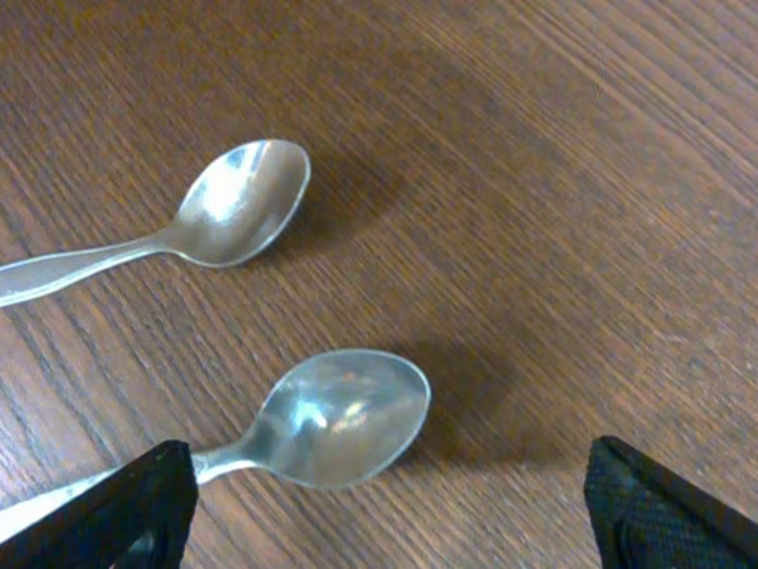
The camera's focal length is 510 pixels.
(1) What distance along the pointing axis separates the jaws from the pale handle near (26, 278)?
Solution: 4.2 cm or so.
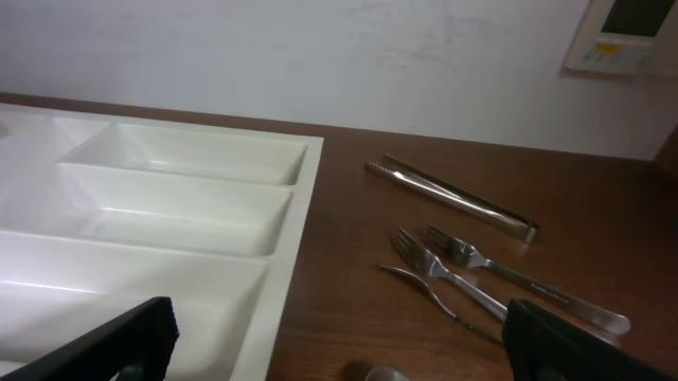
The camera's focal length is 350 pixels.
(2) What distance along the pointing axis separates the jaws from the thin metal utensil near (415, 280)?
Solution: 18.1 cm or so.
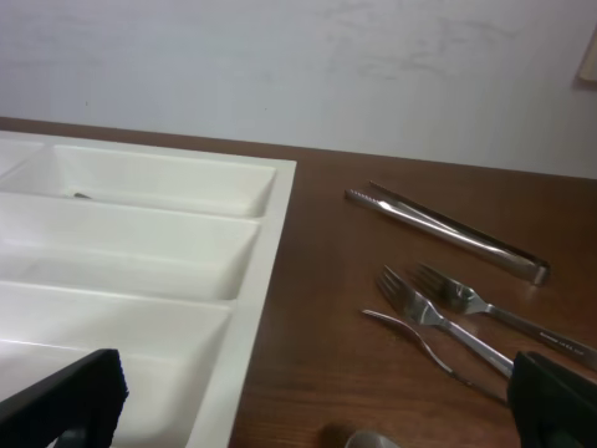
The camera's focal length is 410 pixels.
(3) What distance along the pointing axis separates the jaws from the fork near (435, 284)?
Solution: 23.4 cm or so.
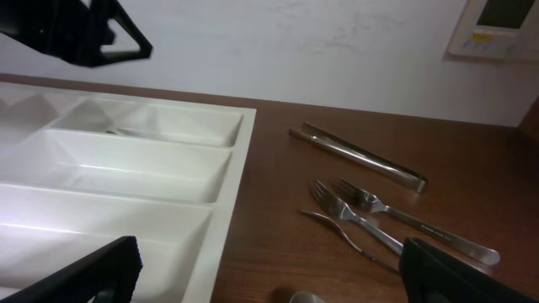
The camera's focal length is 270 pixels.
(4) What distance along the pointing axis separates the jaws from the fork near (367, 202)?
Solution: 21.2 cm or so.
